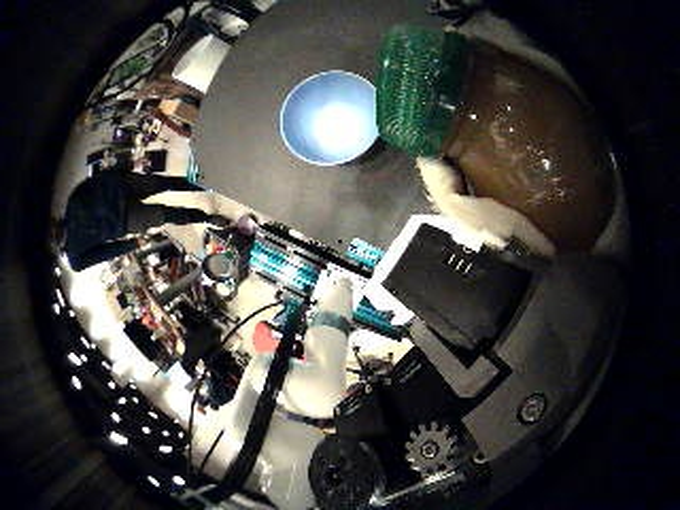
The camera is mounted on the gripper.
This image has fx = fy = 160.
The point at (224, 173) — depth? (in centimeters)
33.4
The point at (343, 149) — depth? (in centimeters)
25.5
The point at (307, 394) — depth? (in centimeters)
21.8
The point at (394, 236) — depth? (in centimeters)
31.1
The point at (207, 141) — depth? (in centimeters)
31.2
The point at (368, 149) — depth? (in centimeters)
19.5
